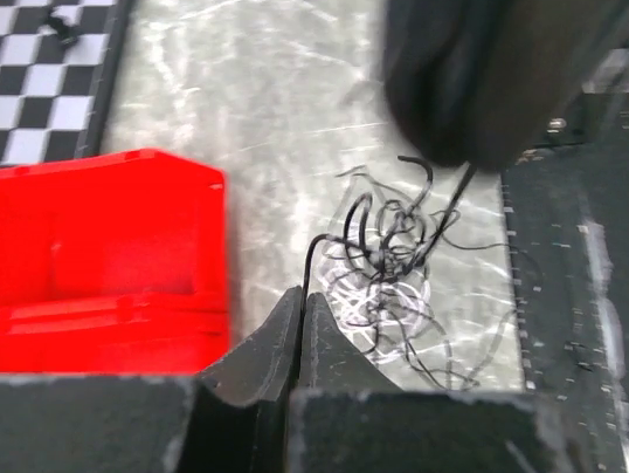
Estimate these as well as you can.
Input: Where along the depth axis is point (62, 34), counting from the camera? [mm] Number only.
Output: 457
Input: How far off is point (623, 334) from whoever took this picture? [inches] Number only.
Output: 13.5
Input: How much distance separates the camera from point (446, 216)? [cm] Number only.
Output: 38.5
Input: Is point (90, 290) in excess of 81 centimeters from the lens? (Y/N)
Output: N.
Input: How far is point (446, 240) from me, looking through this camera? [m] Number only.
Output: 0.383
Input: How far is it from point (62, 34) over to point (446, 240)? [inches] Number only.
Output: 16.5
